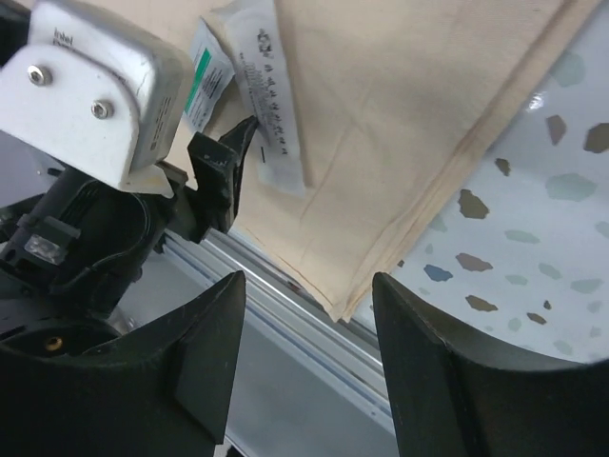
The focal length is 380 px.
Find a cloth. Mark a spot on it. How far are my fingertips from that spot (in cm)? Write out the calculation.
Where the fingertips would meet: at (308, 279), depth ≈ 14.9 cm
Cloth: at (406, 86), depth ≈ 19.3 cm
Ahead = object depth - fingertip depth = 19.3 - 14.9 = 4.4 cm
Right of the fingertips ≈ 5.0 cm
Down from the fingertips ≈ -9.5 cm
Straight-line distance = sqrt(ahead^2 + right^2 + down^2) = sqrt(4.4^2 + 5.0^2 + (-9.5)^2) = 11.6 cm
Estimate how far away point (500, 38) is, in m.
0.158
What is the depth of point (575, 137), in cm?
16.3
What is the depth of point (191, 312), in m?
0.099
